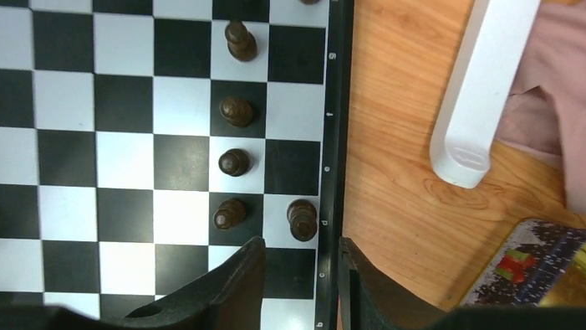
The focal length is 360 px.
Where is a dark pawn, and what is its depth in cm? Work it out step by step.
Location: (300, 211)
Opposite edges: (288, 221), (316, 219)
Size in pixels = sqrt((316 - 288)^2 + (221 - 219)^2) = 28 px
True size ≈ 1.5 cm
Distance from the camera = focal length * true size / size in pixels = 360 * 1.5 / 28 = 19.3 cm
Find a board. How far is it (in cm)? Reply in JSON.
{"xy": [101, 77], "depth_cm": 19.7}
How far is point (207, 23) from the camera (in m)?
0.196
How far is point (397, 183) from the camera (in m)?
0.229
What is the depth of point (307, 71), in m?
0.202
